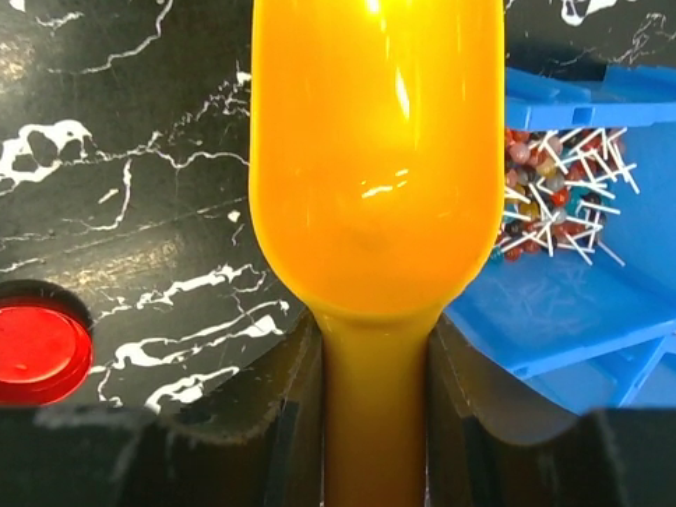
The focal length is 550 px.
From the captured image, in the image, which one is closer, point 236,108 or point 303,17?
point 303,17

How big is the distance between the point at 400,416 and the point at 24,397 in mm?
265

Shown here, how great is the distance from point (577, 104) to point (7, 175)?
0.258 metres

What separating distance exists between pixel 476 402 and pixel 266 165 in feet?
0.224

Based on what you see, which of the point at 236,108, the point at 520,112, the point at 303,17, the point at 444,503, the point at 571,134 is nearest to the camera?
the point at 444,503

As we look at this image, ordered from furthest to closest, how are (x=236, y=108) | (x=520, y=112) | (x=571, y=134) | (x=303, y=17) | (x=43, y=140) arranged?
(x=571, y=134) > (x=236, y=108) > (x=43, y=140) > (x=520, y=112) > (x=303, y=17)

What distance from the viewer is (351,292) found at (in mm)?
115

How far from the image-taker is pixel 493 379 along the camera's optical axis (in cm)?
9.0

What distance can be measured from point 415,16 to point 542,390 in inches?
14.71

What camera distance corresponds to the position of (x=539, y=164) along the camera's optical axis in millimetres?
360

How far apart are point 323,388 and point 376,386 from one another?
0.042ft

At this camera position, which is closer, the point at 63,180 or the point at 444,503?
the point at 444,503

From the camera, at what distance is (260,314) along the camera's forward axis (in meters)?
0.349

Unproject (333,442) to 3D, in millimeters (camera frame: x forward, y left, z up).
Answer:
(121, 1, -41)

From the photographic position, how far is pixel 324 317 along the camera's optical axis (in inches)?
4.66

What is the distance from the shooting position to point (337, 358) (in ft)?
0.388

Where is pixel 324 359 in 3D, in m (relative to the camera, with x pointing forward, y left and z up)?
(0.121, 0.003, -0.023)

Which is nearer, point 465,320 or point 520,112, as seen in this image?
point 520,112

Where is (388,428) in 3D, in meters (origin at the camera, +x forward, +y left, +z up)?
(0.118, -0.011, -0.038)

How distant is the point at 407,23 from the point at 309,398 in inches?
2.95

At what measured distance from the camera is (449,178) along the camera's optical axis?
0.114 meters

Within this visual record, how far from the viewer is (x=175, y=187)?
0.961ft

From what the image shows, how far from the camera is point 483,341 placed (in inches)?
12.19
